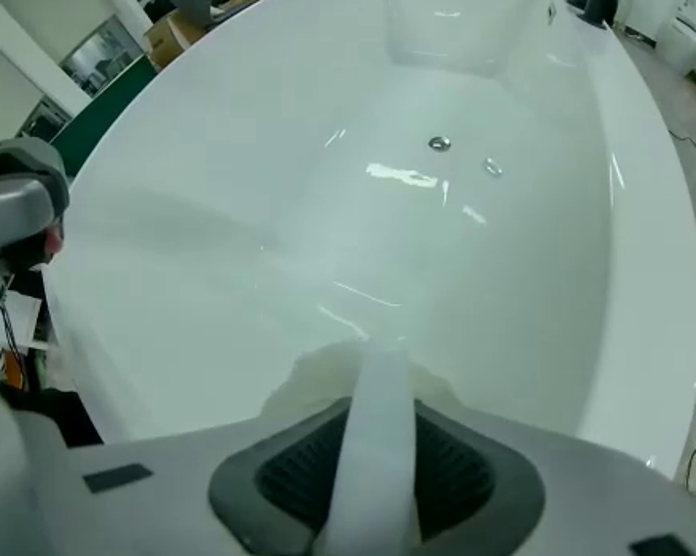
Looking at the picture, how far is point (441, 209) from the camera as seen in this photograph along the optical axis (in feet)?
1.815

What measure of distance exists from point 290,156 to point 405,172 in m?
0.339

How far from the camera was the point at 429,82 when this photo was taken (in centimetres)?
72.2

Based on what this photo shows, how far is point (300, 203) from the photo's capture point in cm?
65.9

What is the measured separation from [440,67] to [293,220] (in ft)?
2.769

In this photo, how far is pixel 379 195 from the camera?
24.07 inches

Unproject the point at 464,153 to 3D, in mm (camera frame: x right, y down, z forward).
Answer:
(319, -356, 586)

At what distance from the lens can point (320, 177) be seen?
67.6 cm

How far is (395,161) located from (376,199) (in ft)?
0.467

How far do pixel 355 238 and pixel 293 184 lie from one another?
0.263 meters

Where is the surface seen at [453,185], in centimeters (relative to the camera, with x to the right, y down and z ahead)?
(26.8, -24.4, 56.5)

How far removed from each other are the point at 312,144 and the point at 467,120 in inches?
19.47

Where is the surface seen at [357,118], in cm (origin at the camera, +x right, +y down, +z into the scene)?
(1.9, -53.6, 72.9)

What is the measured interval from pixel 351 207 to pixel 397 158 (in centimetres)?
20.6

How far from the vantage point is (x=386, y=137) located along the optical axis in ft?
2.212

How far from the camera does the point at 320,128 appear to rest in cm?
70.7

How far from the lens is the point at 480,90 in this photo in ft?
2.143

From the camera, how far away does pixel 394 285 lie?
1.699 feet
